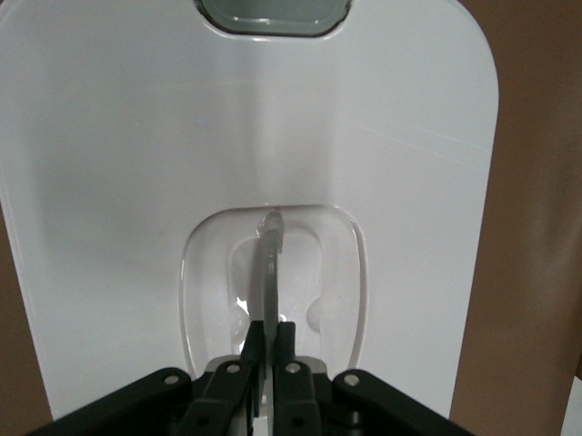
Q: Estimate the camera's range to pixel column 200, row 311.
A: approx. 19.0 cm
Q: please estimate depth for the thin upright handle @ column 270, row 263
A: approx. 17.5 cm
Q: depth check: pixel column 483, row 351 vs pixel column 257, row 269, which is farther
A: pixel column 483, row 351
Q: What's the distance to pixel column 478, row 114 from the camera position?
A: approx. 19.3 cm
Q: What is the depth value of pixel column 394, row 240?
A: approx. 20.3 cm
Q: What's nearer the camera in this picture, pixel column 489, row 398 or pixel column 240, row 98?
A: pixel column 240, row 98
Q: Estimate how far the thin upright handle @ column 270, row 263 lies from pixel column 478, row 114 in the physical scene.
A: approx. 14.0 cm
